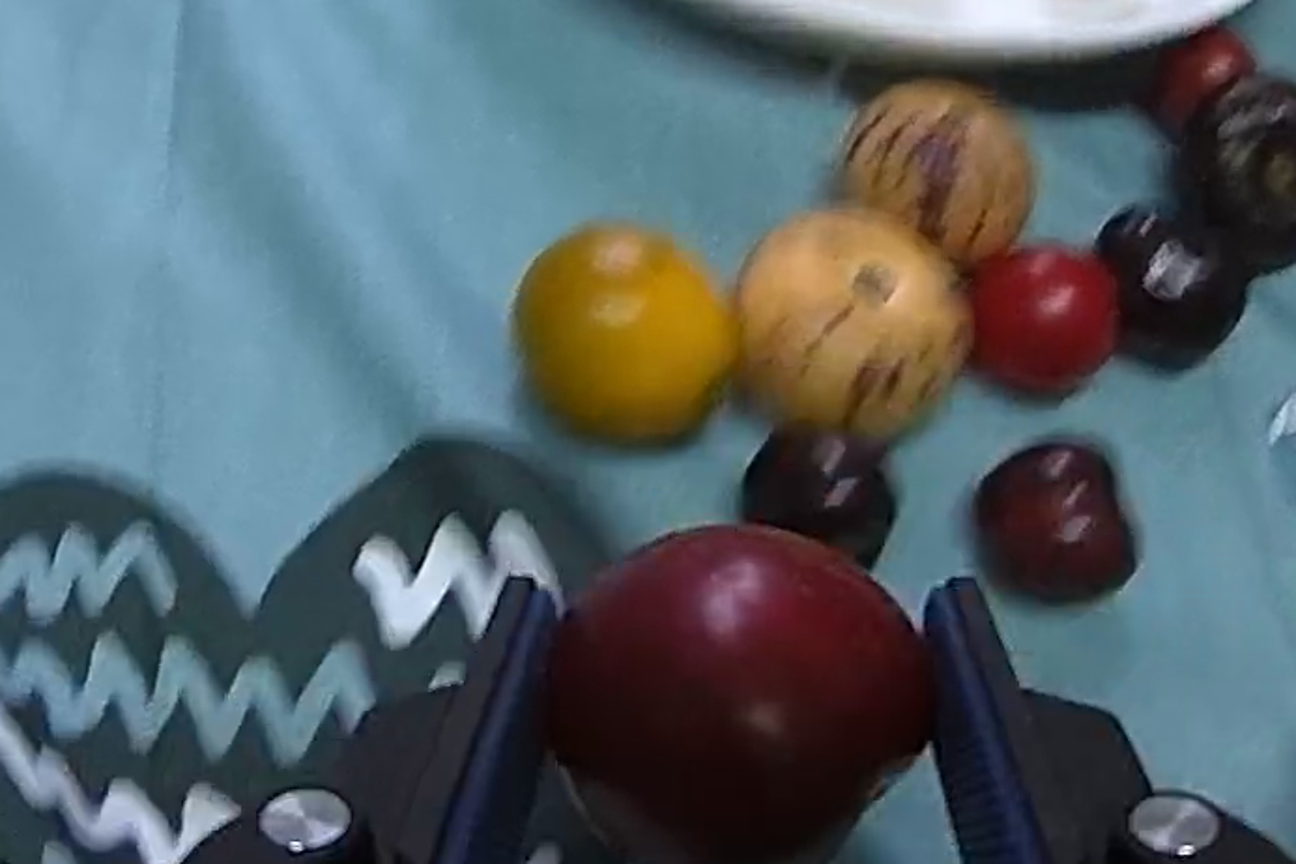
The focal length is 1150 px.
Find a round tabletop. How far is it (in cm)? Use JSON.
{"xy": [174, 172], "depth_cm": 23.2}
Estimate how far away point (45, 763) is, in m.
0.17
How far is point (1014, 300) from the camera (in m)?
0.22
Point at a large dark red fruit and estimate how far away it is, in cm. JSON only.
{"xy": [735, 715], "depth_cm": 10.0}
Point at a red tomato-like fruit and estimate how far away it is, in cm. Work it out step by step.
Pixel: (1042, 316)
Endpoints: (1045, 244), (1045, 397)
Span in pixels = 397 - 244 = 153 px
Physical span: about 3.0 cm
Depth = focal length * physical span / span in pixels = 1150 * 3.0 / 153 = 22.5 cm
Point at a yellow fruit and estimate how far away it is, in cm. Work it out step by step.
Pixel: (623, 331)
Endpoints: (515, 335), (737, 335)
Span in pixels = 737 - 515 = 222 px
Physical span: about 3.9 cm
Depth = focal length * physical span / span in pixels = 1150 * 3.9 / 222 = 20.2 cm
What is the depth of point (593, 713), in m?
0.10
